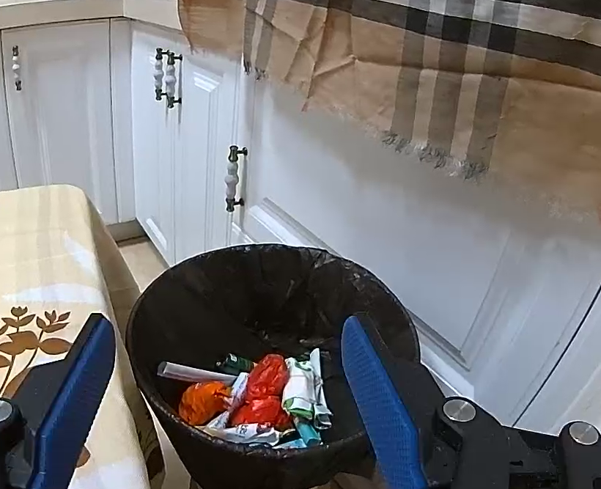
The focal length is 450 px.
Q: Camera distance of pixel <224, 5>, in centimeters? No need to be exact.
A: 57 centimeters, roughly.
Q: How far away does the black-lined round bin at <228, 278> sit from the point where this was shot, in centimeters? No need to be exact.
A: It's roughly 51 centimeters from the lens.
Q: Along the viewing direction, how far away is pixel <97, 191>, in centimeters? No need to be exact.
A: Roughly 125 centimeters.
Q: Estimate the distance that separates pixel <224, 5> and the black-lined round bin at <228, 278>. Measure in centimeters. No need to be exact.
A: My estimate is 38 centimeters.
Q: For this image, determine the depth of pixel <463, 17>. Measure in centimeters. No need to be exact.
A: The camera is 31 centimeters from pixel <463, 17>.
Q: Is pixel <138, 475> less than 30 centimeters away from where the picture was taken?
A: yes
